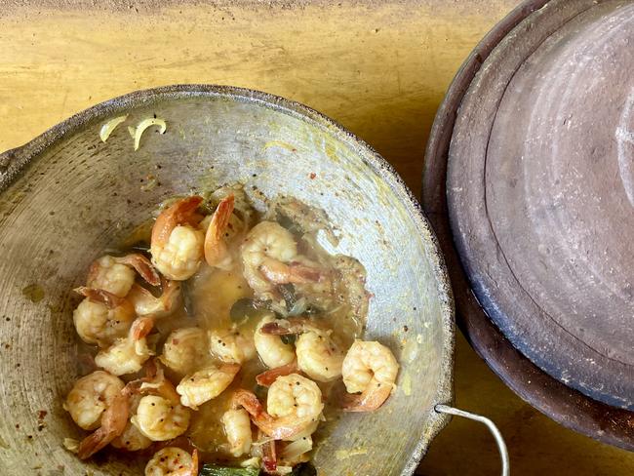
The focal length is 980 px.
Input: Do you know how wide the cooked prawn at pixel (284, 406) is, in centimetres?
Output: 3.7 centimetres wide.
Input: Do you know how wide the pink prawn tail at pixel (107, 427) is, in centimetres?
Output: 1.3 centimetres wide.
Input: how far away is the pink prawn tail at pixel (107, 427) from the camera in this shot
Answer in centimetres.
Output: 60.1 centimetres or so.
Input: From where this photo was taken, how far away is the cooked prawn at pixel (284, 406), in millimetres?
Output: It's roughly 589 millimetres from the lens.
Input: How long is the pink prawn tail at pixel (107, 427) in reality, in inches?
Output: Best guess, 1.9 inches.
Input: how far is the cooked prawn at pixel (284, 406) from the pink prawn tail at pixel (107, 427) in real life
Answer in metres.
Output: Roughly 0.110 metres.
